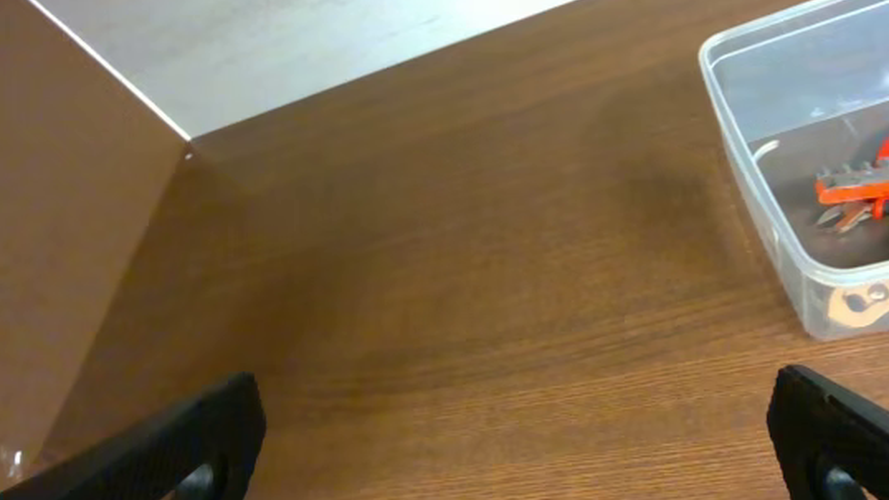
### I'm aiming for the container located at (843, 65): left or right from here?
right

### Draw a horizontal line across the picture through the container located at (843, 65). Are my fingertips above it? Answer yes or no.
no

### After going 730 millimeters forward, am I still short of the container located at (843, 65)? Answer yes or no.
no

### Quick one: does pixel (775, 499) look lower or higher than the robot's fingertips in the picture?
lower

